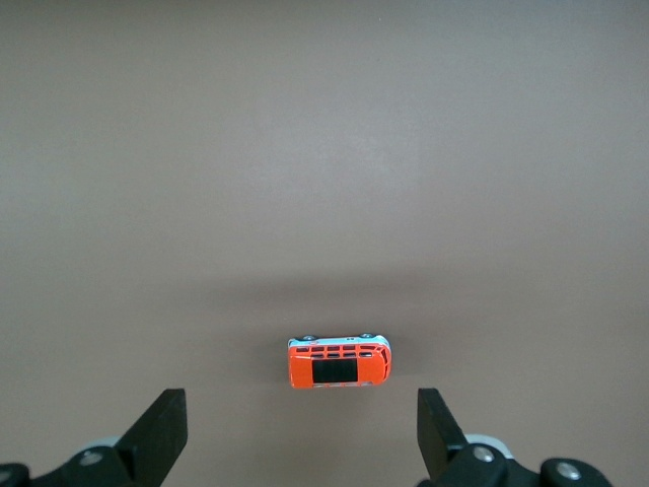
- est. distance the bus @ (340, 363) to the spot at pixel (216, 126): 31.2cm
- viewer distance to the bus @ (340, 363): 43.5cm
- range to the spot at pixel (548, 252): 47.8cm
